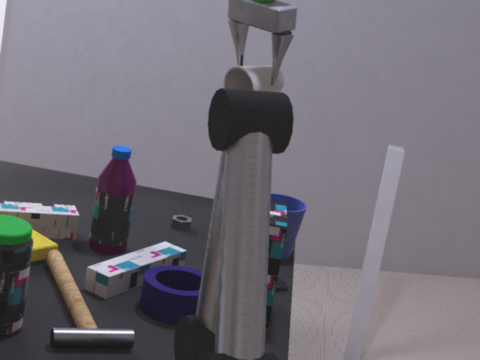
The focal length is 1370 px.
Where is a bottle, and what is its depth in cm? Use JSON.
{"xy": [113, 205], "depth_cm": 215.0}
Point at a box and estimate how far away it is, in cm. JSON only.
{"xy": [130, 269], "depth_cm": 203.8}
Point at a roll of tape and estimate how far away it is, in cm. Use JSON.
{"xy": [170, 292], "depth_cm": 195.0}
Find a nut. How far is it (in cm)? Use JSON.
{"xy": [181, 223], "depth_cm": 232.5}
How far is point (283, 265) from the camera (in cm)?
226.1
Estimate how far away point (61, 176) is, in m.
2.496
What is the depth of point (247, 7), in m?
2.380
